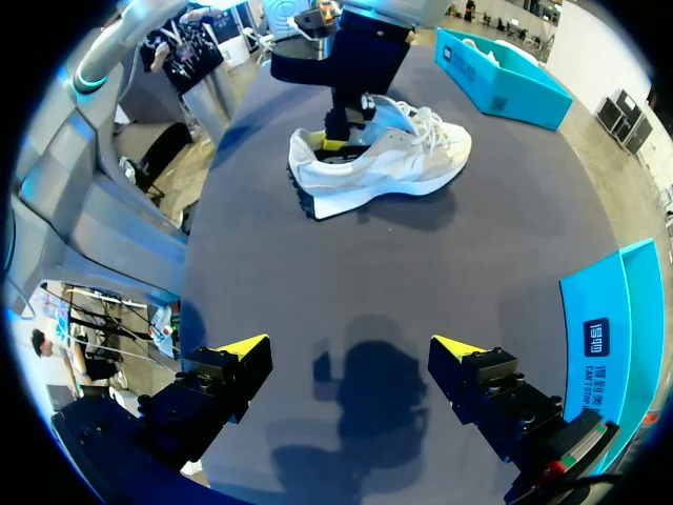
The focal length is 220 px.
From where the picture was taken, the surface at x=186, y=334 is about 28.0 centimetres away.
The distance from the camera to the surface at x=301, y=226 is 31.8 centimetres.
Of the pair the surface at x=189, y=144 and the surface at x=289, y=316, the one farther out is the surface at x=189, y=144.
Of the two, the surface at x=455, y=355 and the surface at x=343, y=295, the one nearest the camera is the surface at x=455, y=355.
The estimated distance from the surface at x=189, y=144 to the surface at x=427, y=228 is 270.2 centimetres.
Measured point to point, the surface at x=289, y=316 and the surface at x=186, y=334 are 20.2 centimetres apart.
